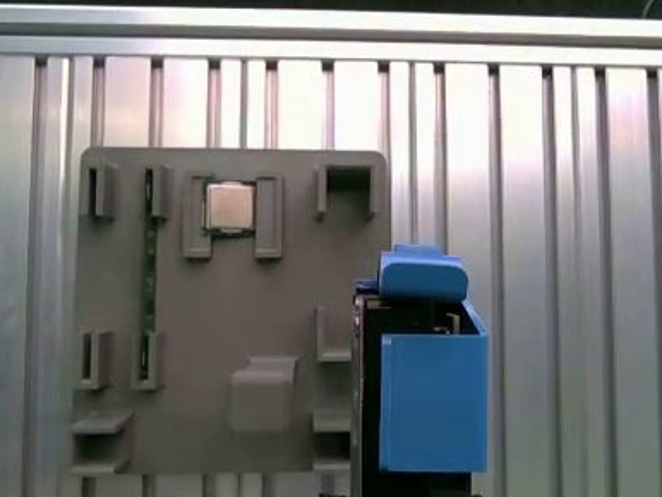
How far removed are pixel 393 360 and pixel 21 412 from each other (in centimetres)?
41.2

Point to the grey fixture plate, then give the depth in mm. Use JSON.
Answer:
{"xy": [235, 331], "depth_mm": 456}

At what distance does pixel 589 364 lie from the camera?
18.41 inches

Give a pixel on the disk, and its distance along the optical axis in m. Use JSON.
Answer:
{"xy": [429, 400], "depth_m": 0.119}

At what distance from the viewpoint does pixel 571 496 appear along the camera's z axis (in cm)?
46.1

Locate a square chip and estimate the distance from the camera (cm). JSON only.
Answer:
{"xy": [228, 208], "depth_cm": 45.2}

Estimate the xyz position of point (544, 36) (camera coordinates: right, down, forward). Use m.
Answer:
(0.156, -0.155, 0.484)

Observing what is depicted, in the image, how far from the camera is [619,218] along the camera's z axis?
0.475 m

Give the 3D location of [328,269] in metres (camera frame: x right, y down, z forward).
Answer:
(-0.001, 0.014, 0.461)

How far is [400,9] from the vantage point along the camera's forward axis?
1319 millimetres

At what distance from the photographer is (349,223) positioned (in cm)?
46.3

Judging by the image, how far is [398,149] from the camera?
476 mm

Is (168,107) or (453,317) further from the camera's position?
(168,107)

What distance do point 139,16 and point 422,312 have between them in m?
0.416

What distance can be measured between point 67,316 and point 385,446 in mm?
390

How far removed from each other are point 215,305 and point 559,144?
0.267 meters

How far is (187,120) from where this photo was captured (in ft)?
1.550

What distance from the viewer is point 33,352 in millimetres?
462

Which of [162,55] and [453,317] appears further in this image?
[162,55]

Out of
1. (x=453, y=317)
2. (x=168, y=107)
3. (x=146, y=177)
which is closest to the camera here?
(x=453, y=317)
